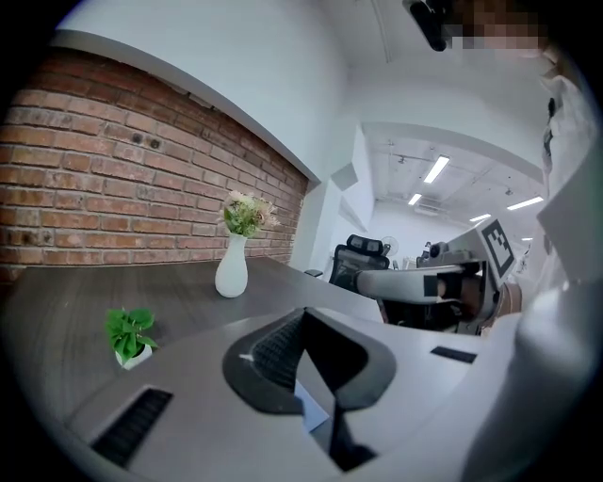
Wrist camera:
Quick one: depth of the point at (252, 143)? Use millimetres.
632 millimetres
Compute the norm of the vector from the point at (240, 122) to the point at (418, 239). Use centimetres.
550.8 centimetres
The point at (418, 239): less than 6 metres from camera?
yes
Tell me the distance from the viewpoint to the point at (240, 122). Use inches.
19.4 inches
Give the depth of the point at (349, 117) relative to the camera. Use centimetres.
97.7 centimetres
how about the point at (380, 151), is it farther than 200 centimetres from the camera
yes
